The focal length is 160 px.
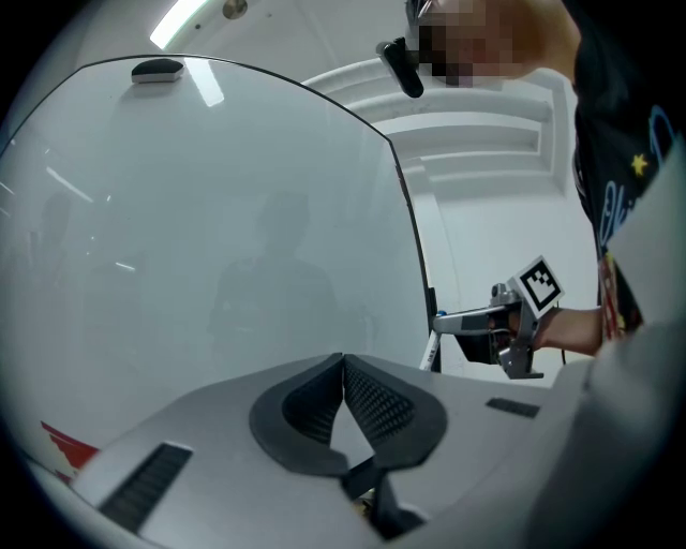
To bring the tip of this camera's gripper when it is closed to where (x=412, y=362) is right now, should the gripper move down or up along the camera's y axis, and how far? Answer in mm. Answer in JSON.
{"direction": "down", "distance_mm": 133}

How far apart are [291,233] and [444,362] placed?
727 mm

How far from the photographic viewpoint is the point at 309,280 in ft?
0.69

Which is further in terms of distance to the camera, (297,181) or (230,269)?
(297,181)

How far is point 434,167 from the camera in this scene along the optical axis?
762 mm

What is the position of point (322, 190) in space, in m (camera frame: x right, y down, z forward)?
(-0.035, -0.143, 0.255)

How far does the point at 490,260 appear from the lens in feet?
1.95

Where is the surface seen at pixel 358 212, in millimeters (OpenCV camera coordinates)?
(30, -118, 296)

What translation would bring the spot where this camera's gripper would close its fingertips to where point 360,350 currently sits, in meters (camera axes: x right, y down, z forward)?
(0.019, 0.062, 0.122)

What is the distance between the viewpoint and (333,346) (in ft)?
0.68

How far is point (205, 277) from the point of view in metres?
0.14

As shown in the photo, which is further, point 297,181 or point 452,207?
point 452,207

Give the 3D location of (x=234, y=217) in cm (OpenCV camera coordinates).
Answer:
(-13.0, -6.9, 16.6)

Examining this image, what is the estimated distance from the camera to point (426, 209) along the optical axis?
0.69 meters

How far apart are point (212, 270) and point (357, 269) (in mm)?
200

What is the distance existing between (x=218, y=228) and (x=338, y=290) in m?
0.17

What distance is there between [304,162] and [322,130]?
0.472 ft

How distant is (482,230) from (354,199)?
0.74 metres

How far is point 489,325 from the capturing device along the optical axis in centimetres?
16.5

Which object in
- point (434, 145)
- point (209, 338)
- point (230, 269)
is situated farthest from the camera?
point (434, 145)

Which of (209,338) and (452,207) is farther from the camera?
(452,207)

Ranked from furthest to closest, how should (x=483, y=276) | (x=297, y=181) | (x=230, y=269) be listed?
(x=483, y=276) > (x=297, y=181) > (x=230, y=269)

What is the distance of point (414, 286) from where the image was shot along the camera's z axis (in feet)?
1.17

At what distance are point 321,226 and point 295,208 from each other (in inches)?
1.83

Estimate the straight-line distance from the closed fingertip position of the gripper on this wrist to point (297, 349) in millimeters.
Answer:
100

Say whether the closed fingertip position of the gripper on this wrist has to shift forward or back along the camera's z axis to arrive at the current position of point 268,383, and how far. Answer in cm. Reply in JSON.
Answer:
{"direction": "back", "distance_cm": 4.6}

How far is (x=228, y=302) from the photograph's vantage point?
148mm
